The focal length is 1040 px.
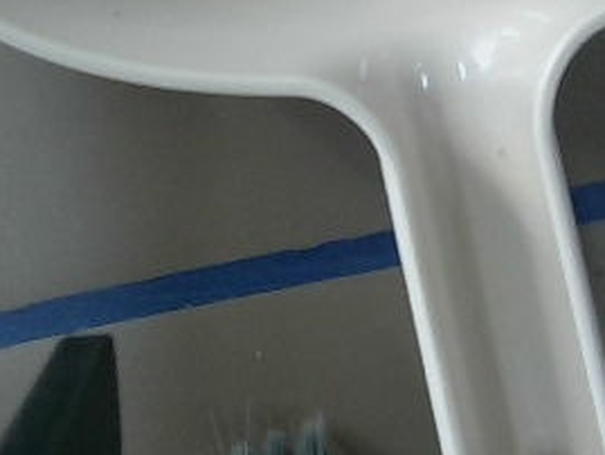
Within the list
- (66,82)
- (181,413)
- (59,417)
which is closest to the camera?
(59,417)

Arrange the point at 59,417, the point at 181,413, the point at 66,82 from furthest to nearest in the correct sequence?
the point at 181,413
the point at 66,82
the point at 59,417

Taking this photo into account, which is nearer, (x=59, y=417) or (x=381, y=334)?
(x=59, y=417)

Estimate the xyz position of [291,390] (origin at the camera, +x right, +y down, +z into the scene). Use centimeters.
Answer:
(-0.3, 4.0, 26.3)

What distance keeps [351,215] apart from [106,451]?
0.120 m

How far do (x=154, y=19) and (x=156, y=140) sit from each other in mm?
36

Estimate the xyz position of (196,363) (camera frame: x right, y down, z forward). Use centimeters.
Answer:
(-2.6, 3.3, 26.2)

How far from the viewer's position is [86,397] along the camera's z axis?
0.424 feet

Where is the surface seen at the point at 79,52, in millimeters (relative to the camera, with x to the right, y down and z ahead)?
(-44, -35, 208)

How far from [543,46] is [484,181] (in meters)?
0.032

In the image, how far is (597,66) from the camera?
23.5 centimetres

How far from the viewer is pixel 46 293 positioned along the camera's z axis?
258mm

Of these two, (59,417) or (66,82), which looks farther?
(66,82)

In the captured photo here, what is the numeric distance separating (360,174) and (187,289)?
5.1cm

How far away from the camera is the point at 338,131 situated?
0.796 feet

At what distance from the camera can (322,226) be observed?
250 mm

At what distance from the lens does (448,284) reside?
0.591ft

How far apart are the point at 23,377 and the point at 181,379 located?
3.9 cm

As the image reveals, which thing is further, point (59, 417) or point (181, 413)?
point (181, 413)

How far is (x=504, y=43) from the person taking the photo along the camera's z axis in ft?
0.650

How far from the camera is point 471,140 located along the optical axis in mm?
186

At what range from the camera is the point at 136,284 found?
25.6cm

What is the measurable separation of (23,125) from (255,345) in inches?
3.02
